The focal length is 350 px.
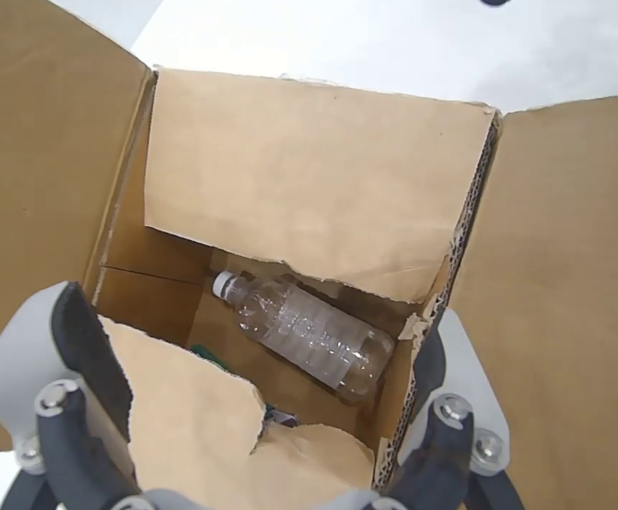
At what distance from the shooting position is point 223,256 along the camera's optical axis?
387 millimetres

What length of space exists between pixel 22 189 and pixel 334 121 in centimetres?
19.7

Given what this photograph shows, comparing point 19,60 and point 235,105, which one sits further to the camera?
point 235,105

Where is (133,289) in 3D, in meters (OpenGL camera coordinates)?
(-0.153, -0.030, -0.284)

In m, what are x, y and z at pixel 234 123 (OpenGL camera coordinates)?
(-0.052, 0.091, -0.244)

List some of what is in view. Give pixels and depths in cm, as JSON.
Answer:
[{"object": "bottle", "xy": [311, 342], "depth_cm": 30.9}]

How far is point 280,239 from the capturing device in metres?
0.241

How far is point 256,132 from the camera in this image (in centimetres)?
24.1

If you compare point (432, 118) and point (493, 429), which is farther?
point (432, 118)

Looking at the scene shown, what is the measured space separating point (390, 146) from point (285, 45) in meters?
0.287

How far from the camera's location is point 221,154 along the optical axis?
0.248 meters

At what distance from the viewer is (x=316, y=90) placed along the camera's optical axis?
9.09 inches

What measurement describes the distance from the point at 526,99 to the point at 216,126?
0.301 m

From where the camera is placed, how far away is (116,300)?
269 millimetres

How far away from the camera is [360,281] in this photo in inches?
8.96

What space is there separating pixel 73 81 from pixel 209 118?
0.088 m

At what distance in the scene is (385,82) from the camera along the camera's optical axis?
1.293 ft

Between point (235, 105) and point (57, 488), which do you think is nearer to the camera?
point (57, 488)
